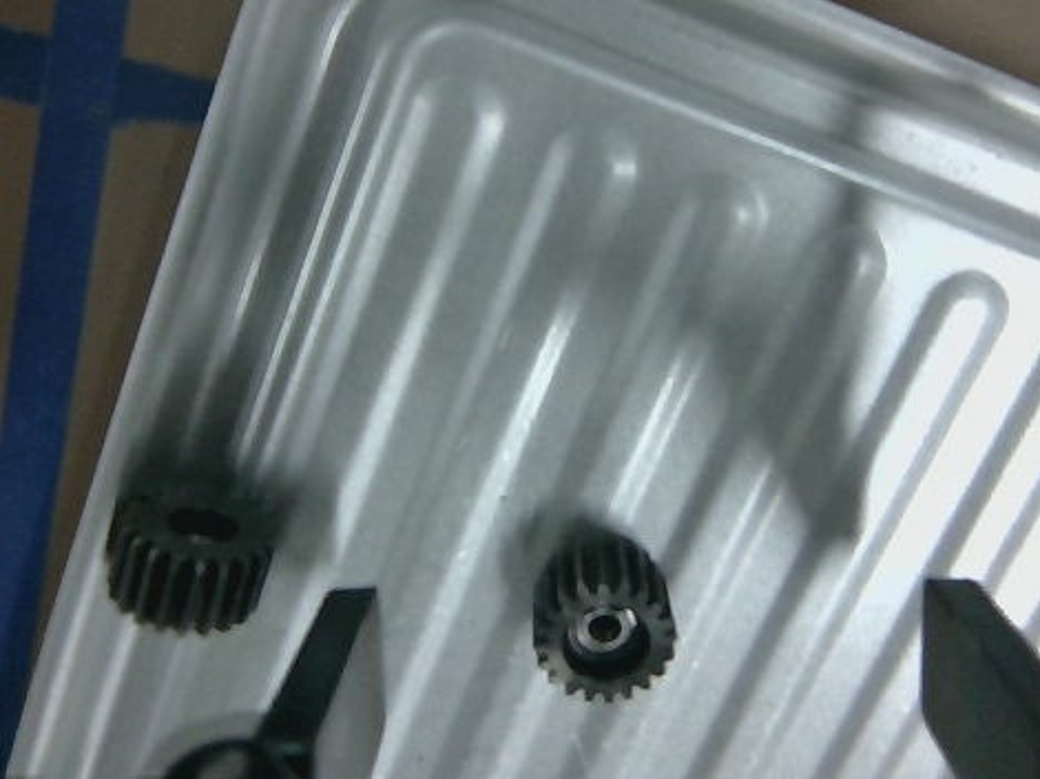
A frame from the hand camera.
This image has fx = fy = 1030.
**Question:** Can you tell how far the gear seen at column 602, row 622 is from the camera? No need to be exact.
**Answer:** 16 centimeters

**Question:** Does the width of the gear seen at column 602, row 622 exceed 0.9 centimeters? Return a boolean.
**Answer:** True

